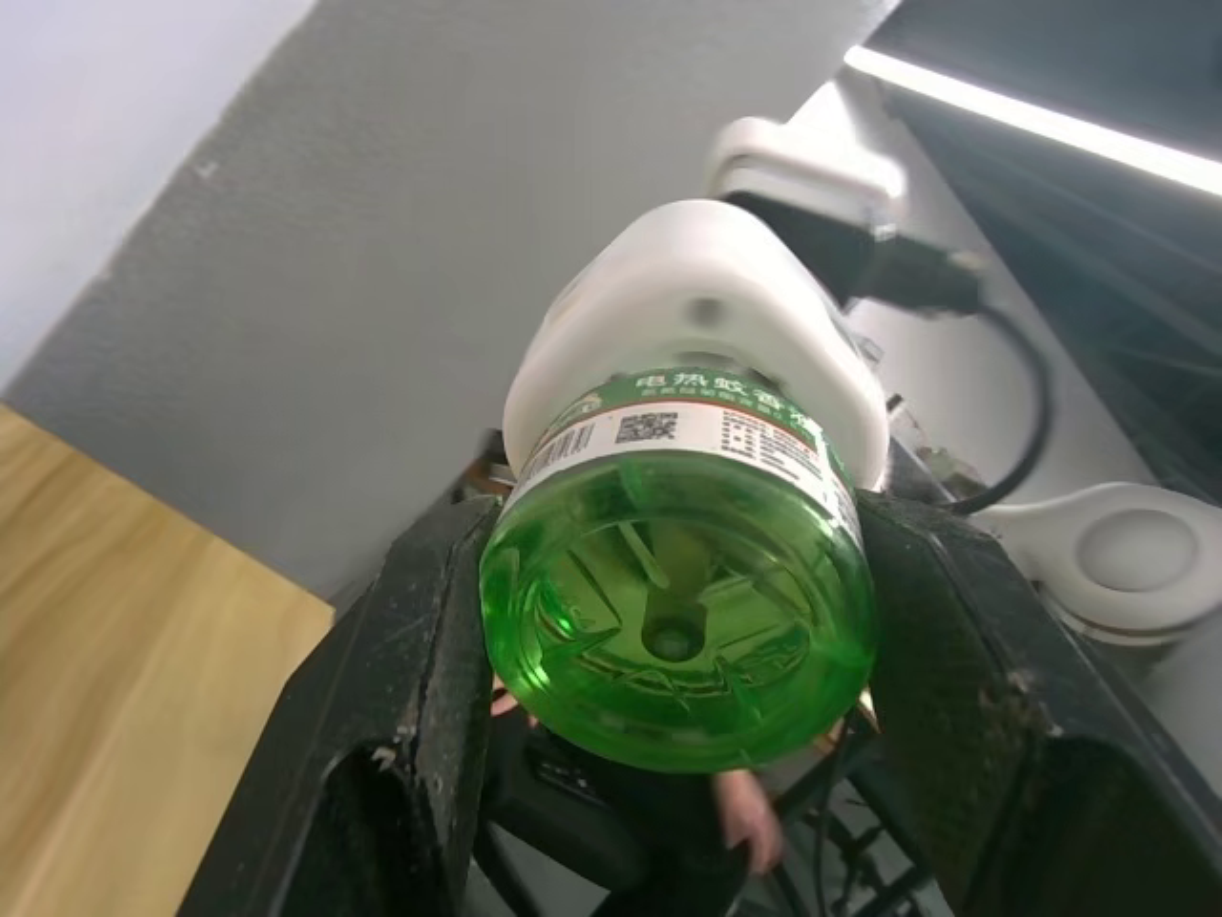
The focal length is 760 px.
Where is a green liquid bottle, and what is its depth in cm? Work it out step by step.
Position in the image: (676, 593)
Endpoints: (643, 374), (702, 770)
Size in pixels = sqrt((702 - 643)^2 + (770 - 374)^2) = 400 px
Physical size ≈ 4.6 cm
Distance from the camera = focal length * physical size / size in pixels = 760 * 4.6 / 400 = 8.7 cm
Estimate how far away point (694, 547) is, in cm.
7.9
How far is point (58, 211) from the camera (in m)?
0.459
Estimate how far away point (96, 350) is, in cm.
64.6
